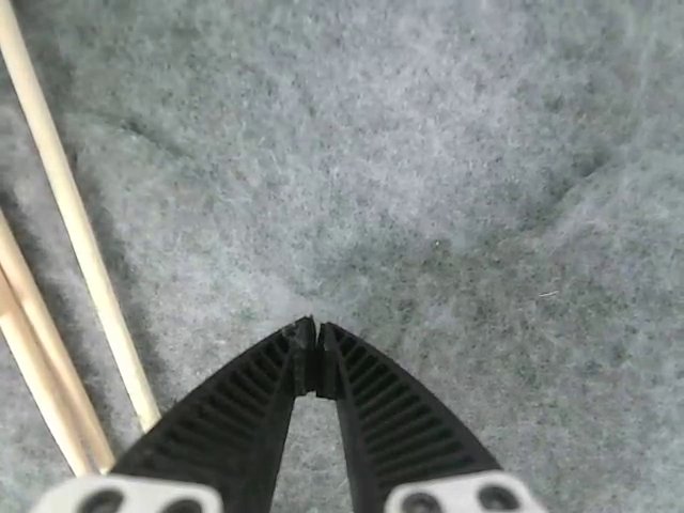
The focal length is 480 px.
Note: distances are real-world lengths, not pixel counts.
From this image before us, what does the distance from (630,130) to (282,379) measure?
12.1 centimetres

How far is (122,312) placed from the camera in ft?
0.457

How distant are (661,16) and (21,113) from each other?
180 mm

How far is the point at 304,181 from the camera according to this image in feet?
0.453

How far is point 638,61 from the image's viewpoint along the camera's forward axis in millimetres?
139

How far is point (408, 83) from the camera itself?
0.448 feet

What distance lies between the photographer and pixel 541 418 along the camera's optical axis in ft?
0.494

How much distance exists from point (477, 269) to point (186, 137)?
0.092m

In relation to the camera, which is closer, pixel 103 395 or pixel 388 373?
pixel 388 373

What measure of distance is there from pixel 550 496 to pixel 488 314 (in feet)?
0.209

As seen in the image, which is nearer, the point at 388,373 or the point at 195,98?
the point at 388,373

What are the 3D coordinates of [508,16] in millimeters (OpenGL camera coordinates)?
(44, 68, -136)

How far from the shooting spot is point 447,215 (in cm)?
14.2

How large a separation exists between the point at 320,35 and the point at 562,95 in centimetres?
7.1

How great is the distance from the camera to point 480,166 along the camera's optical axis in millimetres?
141

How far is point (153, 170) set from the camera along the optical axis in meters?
0.133

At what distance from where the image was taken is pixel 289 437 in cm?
14.6

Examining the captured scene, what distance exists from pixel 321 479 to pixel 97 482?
89mm

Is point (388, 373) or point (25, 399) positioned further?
point (25, 399)

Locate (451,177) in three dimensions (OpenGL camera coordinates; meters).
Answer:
(0.029, 0.023, -0.141)

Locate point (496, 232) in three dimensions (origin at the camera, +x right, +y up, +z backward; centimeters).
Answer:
(4.3, 0.7, -14.3)
